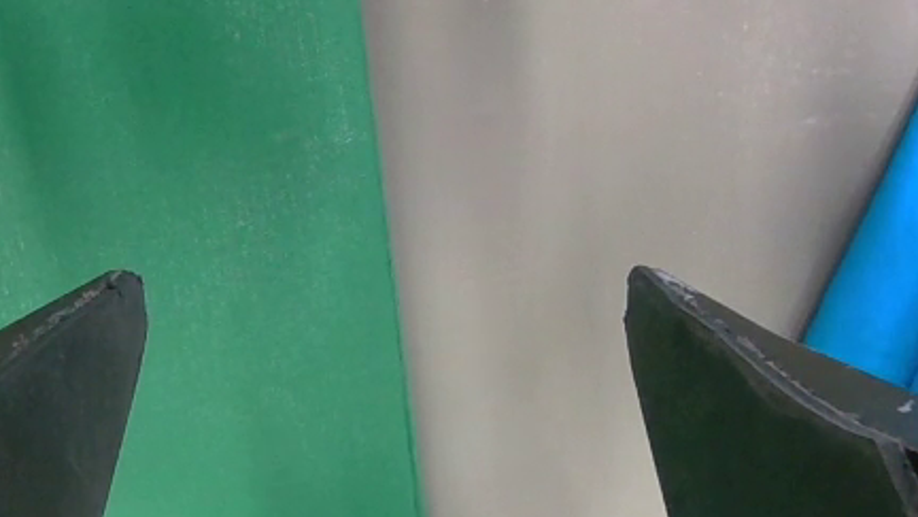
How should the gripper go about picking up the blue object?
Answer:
Move over to it first, then close the fingers gently across its narrow side, since its material isn't clear.
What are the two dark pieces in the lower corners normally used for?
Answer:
They are gripper fingers, used for grasping and holding things.
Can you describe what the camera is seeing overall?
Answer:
The view looks down on a flat green surface on the left beside a plain greyish one on the right, with a bright blue object at the right edge. Two dark, worn gripper fingers reach in from the lower corners, and nothing is held between them.
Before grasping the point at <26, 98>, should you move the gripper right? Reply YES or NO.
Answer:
NO
